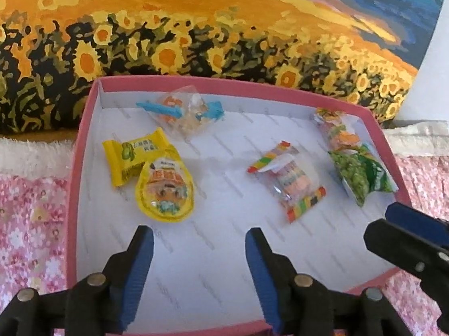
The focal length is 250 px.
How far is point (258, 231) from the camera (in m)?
0.111
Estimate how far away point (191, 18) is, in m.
0.153
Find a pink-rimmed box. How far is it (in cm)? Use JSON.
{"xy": [199, 294], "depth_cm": 13.7}
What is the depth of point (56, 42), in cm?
14.1
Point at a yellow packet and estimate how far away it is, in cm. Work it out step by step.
Location: (126, 158)
Endpoints: (108, 164), (162, 151)
Apparent size = sqrt((162 - 108)^2 + (164 - 151)^2) = 56 px
True size ≈ 3.7 cm
Distance from the camera = focal length * true size / apparent size = 250 * 3.7 / 56 = 16.5 cm
